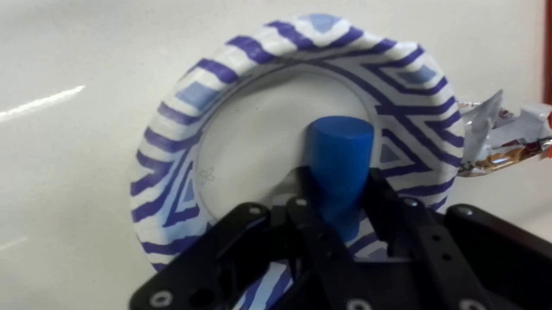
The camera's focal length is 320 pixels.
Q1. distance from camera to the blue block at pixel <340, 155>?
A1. 5.8 in.

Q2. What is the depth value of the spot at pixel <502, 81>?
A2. 7.4 in.

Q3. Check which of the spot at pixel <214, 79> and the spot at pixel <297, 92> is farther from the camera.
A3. The spot at pixel <297, 92>.

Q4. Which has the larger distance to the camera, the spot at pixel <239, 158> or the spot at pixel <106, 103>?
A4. The spot at pixel <239, 158>.

